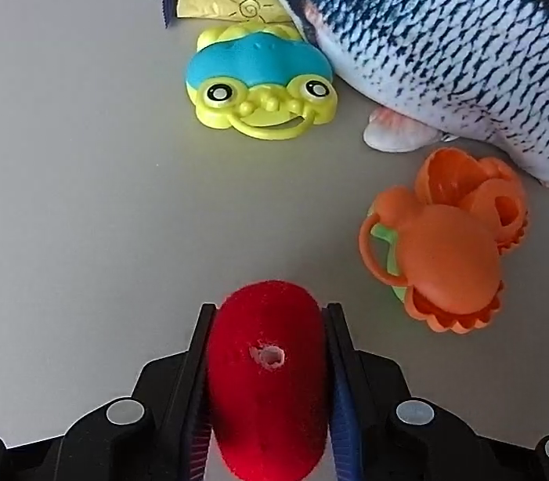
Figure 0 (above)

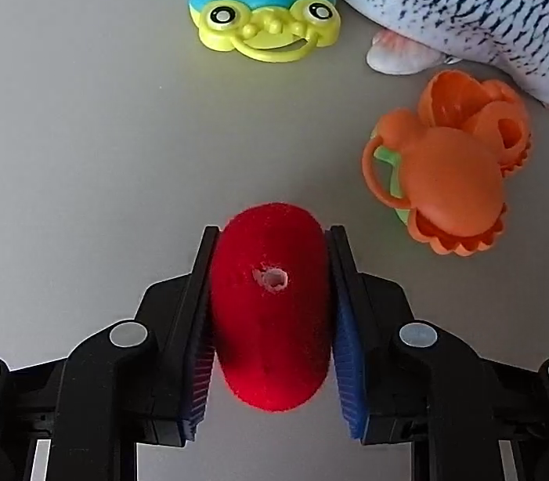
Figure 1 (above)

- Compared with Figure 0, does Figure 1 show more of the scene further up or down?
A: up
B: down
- B: down
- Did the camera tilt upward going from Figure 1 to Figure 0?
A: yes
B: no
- A: yes
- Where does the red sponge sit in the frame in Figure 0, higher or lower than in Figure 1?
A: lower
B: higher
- A: lower
